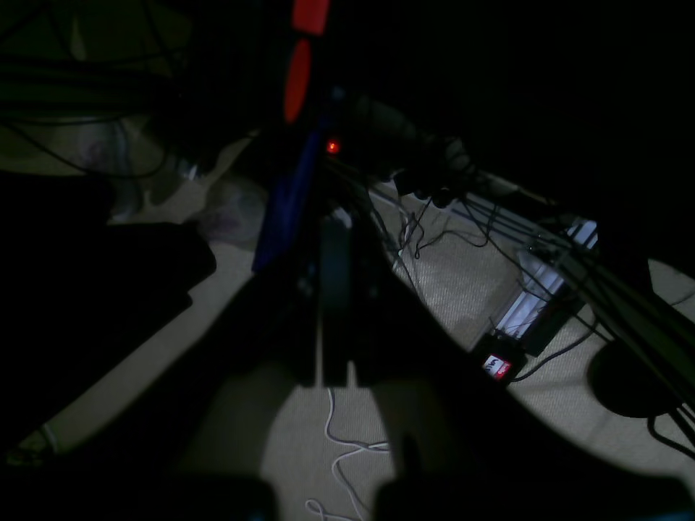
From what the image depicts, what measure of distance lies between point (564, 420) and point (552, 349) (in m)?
0.220

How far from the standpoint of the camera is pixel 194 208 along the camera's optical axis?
98.5 cm

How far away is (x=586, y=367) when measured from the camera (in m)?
1.033

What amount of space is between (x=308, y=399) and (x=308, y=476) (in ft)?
1.013

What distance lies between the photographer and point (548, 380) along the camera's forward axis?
1.064 m

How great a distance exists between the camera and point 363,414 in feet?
4.007

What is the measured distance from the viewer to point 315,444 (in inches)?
50.68

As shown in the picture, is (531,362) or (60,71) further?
(531,362)

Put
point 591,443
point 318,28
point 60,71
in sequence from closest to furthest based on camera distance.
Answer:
1. point 318,28
2. point 60,71
3. point 591,443

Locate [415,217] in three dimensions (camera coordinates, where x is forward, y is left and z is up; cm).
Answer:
(94.3, -15.9, 10.2)

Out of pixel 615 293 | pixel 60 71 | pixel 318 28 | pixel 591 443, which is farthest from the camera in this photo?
pixel 591 443

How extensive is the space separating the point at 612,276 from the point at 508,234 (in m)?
0.252

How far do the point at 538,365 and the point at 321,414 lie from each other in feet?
2.144

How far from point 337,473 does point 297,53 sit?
1.425 meters

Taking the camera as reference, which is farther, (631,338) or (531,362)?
(531,362)

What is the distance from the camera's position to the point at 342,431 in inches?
49.37

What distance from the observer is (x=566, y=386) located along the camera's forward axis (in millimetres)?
1059

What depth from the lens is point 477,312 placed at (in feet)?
3.256

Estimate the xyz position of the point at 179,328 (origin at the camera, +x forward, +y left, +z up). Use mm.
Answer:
(1276, 559, -225)

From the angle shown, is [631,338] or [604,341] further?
[604,341]

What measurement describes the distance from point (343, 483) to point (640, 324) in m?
1.098

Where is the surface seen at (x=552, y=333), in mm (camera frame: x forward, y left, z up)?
(950, -483, -173)

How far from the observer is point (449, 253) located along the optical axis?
96.1cm
